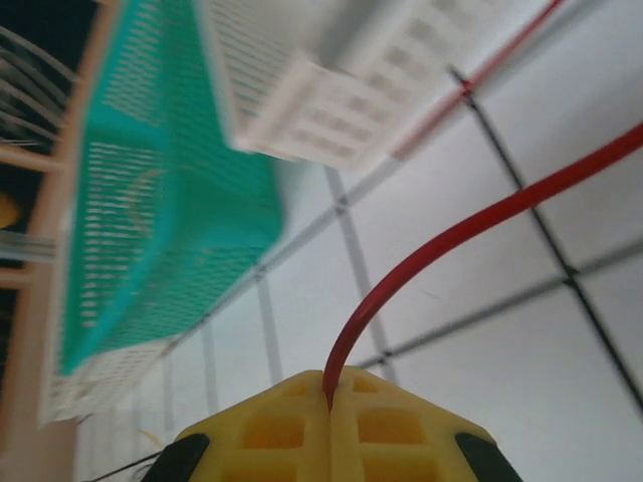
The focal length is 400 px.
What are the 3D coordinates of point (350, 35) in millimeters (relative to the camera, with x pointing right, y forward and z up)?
(12, 160, 85)

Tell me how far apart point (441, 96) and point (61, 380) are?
0.606m

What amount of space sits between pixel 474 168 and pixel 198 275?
0.199 m

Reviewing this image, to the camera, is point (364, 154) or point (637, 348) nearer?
point (637, 348)

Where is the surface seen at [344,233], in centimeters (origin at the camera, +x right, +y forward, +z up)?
(1.5, 25.4, 0.8)

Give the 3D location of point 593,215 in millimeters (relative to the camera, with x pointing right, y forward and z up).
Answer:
(104, 150, 11)

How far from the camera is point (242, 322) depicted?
0.329 meters

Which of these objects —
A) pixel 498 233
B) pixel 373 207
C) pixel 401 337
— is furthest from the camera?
pixel 373 207

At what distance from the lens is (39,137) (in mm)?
641

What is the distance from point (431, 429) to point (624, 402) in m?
0.113

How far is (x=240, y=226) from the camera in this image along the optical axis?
266mm

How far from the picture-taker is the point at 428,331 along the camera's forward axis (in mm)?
196

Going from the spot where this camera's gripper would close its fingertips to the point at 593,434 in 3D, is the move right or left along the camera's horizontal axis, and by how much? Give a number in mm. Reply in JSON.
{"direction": "right", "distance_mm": 94}

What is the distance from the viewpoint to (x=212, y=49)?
251 mm

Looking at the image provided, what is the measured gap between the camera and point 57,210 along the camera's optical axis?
79.5 cm

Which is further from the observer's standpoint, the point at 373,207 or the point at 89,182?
the point at 89,182

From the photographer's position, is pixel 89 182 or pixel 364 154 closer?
pixel 364 154

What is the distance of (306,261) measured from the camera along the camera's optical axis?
0.912ft

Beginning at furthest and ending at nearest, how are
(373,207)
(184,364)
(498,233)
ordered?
(184,364) > (373,207) > (498,233)

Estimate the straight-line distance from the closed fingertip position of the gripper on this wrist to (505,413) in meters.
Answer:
0.107

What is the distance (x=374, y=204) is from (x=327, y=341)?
0.091 meters

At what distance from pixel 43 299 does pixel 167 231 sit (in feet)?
2.643

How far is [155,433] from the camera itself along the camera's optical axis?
0.431m

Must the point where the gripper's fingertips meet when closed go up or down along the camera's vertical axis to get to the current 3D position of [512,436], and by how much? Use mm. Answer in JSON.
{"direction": "down", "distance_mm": 43}

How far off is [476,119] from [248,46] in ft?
0.581

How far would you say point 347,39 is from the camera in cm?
16.1

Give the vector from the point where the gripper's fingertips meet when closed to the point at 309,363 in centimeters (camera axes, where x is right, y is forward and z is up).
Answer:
(-0.9, 16.5, -4.2)
